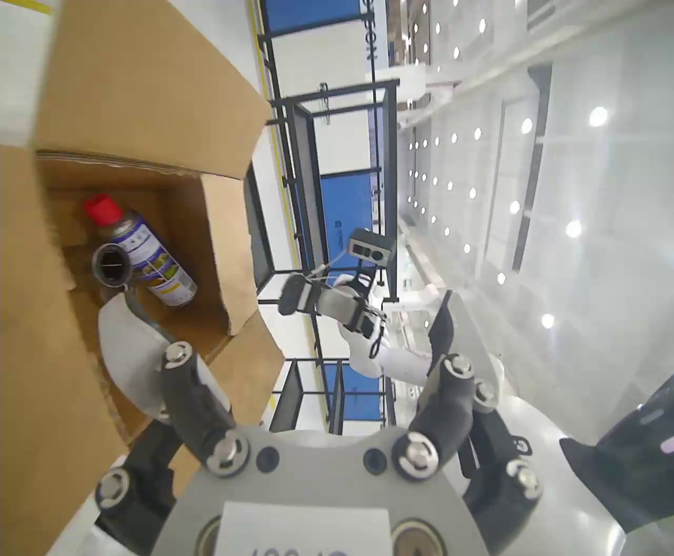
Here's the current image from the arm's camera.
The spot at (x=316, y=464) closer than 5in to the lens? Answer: Yes
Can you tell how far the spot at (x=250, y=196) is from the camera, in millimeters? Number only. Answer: 1318
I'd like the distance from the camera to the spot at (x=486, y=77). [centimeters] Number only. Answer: 414.8
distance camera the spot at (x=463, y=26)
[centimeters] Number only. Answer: 397.1
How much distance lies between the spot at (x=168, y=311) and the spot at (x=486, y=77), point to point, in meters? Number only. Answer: 6.085
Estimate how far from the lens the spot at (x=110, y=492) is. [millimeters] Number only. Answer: 62
